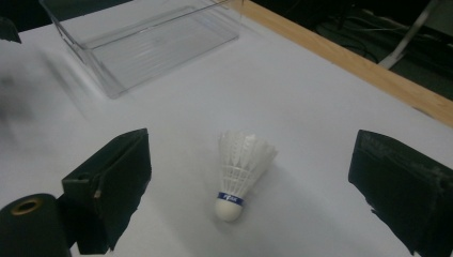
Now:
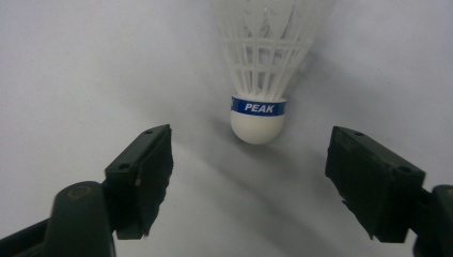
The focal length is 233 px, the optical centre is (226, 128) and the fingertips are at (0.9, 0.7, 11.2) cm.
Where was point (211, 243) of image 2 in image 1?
out of view
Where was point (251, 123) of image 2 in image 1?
[225, 205]
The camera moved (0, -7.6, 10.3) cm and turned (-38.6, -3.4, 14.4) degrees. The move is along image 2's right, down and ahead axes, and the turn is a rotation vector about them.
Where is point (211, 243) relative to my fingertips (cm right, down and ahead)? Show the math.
Match in image 1: out of view, so can't triangulate
Depth ≈ 13.0 cm
Right of the camera = (x - centre x) × depth / focal length = (211 - 226) × 13.0 / 233 = -0.8 cm
Down from the camera = (y - centre y) × depth / focal length = (243 - 128) × 13.0 / 233 = 6.4 cm
Offset = (right, down, depth) - fingertips = (-0.8, 6.4, 13.0) - (0.9, 0.7, 11.2) = (-1.7, 5.7, 1.8) cm
If I closed now, would that point be between the fingertips? no
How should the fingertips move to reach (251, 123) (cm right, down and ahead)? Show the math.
Match in image 1: (225, 205)
Lens distortion: small
With the camera's turn undone = (225, 205) rotated by (38.6, 3.4, -14.4) degrees = (238, 39)
Parallax in y = 39 - 123 = -84 px
Pixels from centre = 39 - 128 = -89 px
Depth = (focal length × move down - pixels from centre × move ahead) / parallax = (233 × (-7.6) - (-89) × 10.3) / (-84) = (-1770.8 - (-916.7)) / (-84) = -854.1 / (-84) = 10.2 cm
Right of the camera = (x - centre x) × depth / focal length = (251 - 226) × 10.2 / 233 = 1.1 cm
Down from the camera = (y - centre y) × depth / focal length = (123 - 128) × 10.2 / 233 = -0.2 cm
Offset = (right, down, depth) - fingertips = (1.1, -0.2, 10.2) - (0.9, 0.7, 11.2) = (0.2, -0.9, -1.0) cm
If I closed now, would that point be between the fingertips? maybe
